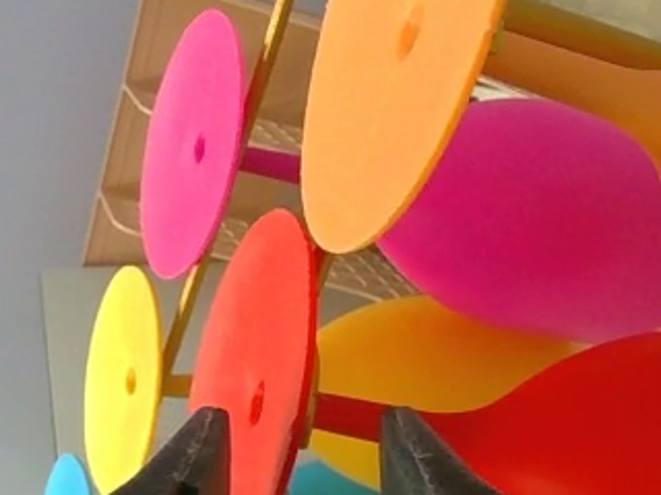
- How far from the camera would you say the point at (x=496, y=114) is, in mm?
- 292 mm
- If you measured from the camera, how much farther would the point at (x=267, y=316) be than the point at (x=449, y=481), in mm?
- 74 mm
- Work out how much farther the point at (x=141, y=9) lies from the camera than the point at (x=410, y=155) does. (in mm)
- 493 mm
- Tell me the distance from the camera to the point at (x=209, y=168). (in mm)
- 248 mm
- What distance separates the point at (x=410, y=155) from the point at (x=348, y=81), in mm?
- 36 mm
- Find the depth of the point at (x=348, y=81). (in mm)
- 165 mm
